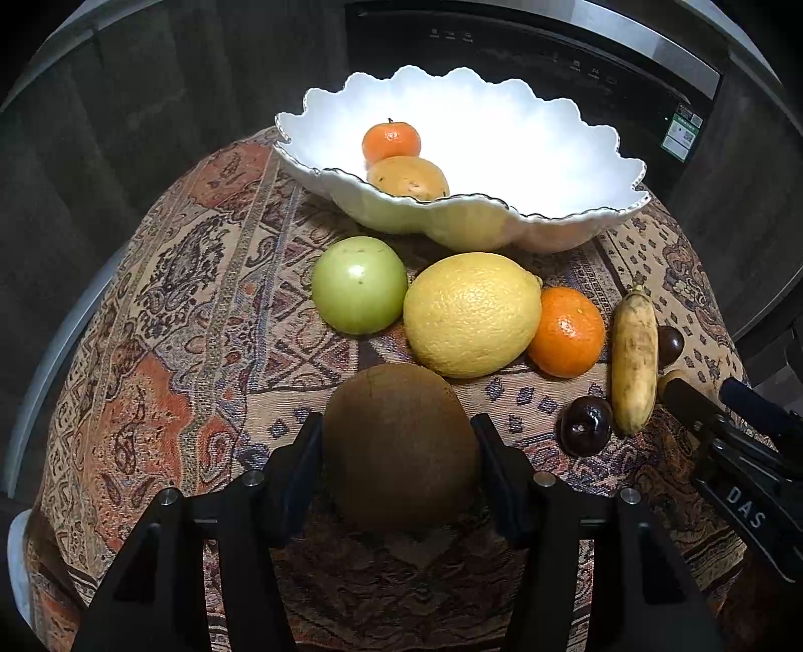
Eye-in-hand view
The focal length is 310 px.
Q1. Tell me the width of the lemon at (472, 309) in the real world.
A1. 57mm

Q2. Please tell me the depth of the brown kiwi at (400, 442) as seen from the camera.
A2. 86mm

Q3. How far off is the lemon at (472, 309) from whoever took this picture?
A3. 114mm

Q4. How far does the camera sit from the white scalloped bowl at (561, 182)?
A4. 215mm

